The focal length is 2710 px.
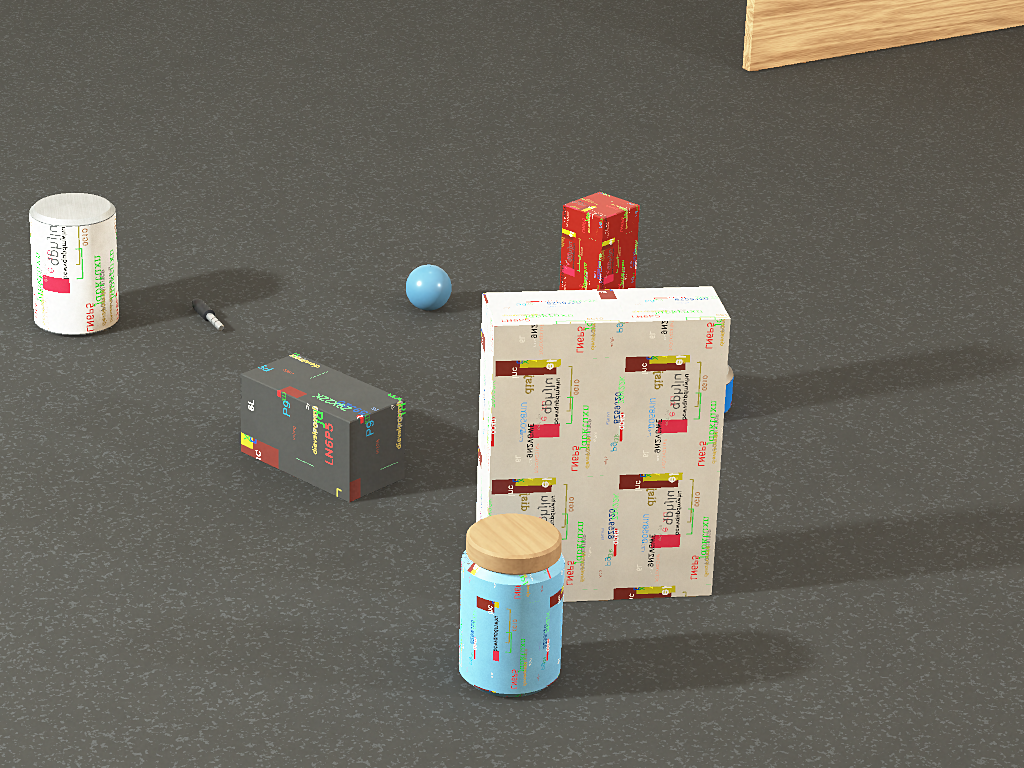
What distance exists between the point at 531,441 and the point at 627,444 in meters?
0.069

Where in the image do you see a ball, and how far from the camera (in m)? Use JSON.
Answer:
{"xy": [428, 287], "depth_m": 2.425}

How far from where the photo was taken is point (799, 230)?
2.663 metres

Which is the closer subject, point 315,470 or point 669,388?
point 669,388

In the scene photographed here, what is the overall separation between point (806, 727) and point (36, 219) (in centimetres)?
88.1

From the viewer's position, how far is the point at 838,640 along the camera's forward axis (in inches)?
75.75

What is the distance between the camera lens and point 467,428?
222.6 cm

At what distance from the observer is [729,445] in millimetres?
2211

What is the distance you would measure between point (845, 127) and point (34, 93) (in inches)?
34.99

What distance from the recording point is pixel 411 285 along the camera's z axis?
243.1 centimetres

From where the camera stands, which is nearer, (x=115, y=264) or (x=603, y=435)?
(x=603, y=435)

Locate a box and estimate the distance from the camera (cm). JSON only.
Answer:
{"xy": [323, 426], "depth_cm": 209.1}

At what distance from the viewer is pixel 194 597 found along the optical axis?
6.406 ft

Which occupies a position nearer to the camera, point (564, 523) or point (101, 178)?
point (564, 523)

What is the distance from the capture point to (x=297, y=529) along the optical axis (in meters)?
2.054

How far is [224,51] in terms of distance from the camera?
10.283 ft

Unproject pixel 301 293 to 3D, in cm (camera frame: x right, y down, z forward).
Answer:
(-19.2, -8.3, 247.8)

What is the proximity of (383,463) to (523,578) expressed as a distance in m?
0.338

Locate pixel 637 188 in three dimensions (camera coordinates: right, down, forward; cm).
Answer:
(12.8, -19.9, 275.8)
